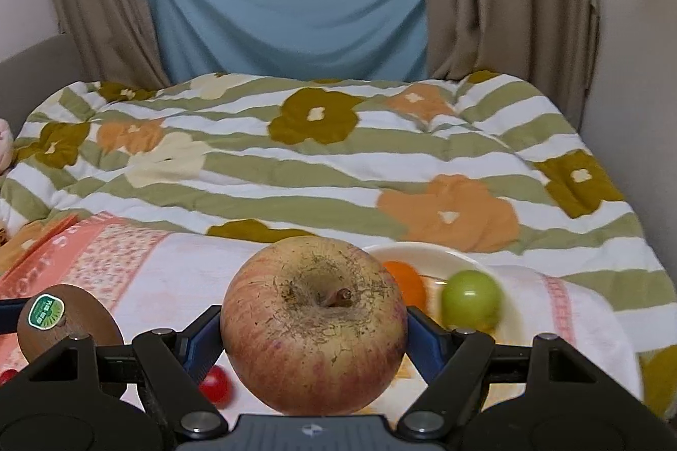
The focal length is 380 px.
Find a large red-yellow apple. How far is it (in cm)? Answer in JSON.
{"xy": [312, 316], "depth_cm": 10.7}
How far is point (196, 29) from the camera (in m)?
1.441
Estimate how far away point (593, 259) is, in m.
0.530
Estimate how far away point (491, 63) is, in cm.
104.6
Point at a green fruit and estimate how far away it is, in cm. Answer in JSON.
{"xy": [470, 295], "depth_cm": 28.2}
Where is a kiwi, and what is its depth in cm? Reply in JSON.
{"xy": [63, 309], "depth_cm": 13.7}
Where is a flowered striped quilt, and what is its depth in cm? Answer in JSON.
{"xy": [473, 164], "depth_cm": 77.6}
